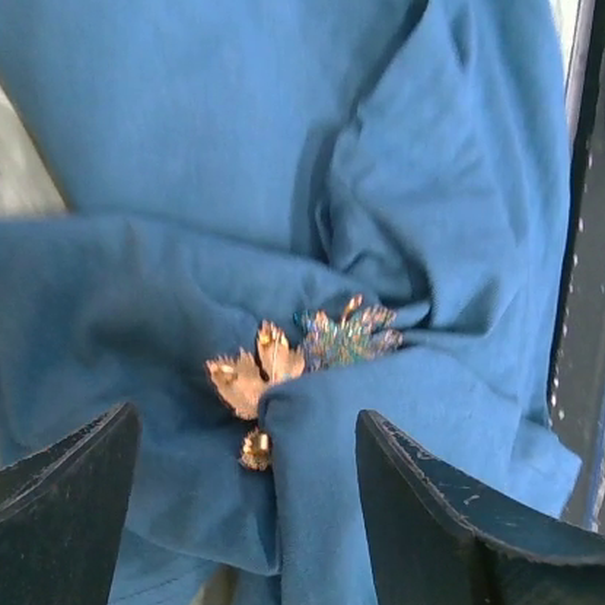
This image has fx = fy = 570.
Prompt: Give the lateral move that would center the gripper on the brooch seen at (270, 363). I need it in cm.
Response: Right: 0.6 cm.

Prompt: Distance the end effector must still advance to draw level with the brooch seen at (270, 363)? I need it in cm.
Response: About 2.7 cm.

